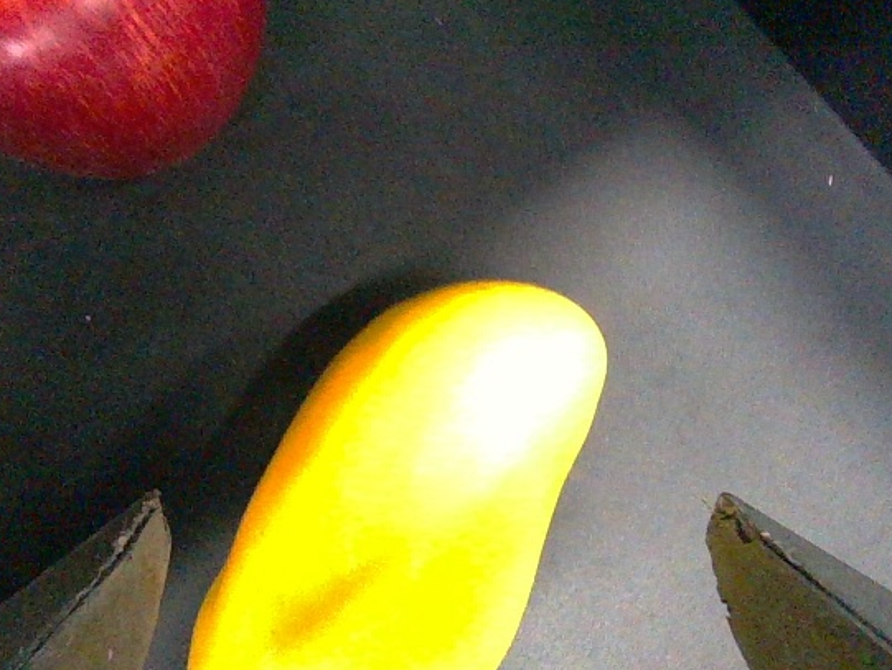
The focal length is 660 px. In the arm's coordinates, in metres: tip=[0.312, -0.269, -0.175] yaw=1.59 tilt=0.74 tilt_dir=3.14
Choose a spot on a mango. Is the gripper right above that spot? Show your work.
Mango: at (365, 603)
Where the gripper would land: (411, 510)
Offset right in the image ≈ -0.008 m
Offset up in the image ≈ -0.016 m
Image right, in the arm's axes = (cos(yaw), sin(yaw)) = (cos(1.59), sin(1.59)) = (-0.019, 1.000)
Image up, in the arm's axes = (-sin(yaw), cos(yaw)) = (-1.000, -0.019)
Move = offset right × image right + offset up × image up = -0.008 × (-0.019, 1.000) + (-0.016) × (-1.000, -0.019) = (0.016, -0.008) m
Goal = tip + move = (0.312, -0.269) + (0.016, -0.008) = (0.328, -0.277) m
Length of the move = √(0.016² + (-0.008)²) = 0.018 m
Lined up (within 0.02 m)? 0.018 < 0.02, so yes
